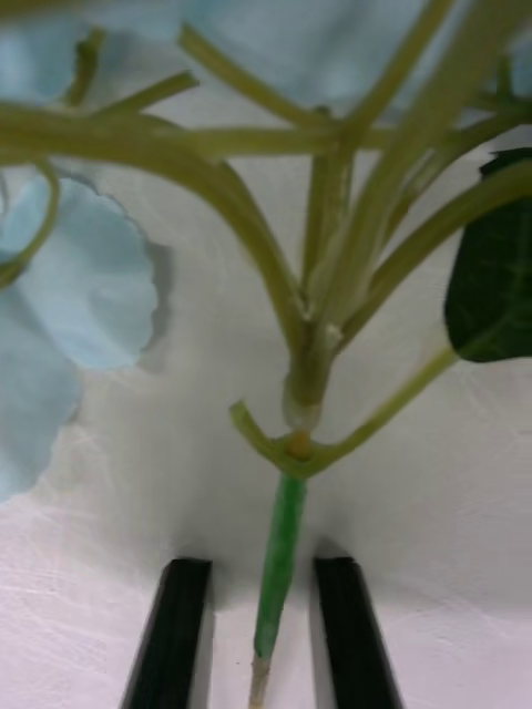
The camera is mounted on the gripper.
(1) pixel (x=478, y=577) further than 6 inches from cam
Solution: No
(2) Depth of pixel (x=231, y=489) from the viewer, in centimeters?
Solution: 8.7 centimeters
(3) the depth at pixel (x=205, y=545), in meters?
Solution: 0.091 meters
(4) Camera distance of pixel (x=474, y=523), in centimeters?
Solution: 8.4 centimeters
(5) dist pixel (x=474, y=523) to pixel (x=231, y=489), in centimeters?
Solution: 4.8 centimeters
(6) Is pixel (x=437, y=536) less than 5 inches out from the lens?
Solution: Yes
